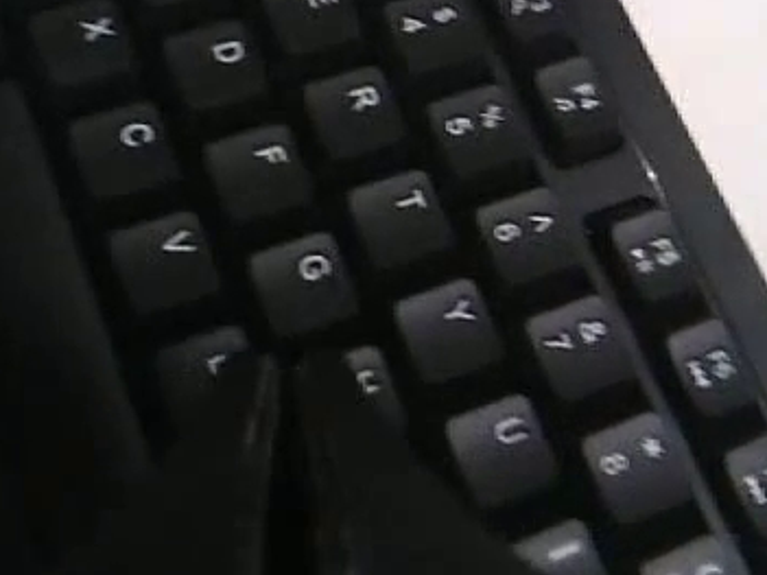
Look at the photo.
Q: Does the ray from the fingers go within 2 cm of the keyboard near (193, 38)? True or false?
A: False.
